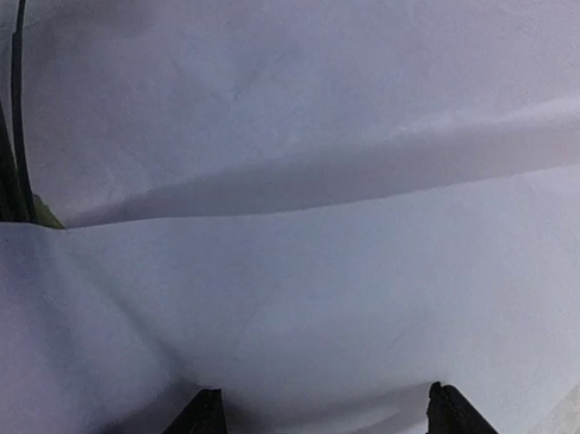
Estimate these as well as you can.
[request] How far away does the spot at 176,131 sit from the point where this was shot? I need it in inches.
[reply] 4.7 inches
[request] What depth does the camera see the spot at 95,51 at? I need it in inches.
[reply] 4.6 inches
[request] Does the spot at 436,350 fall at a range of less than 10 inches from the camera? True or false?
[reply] True
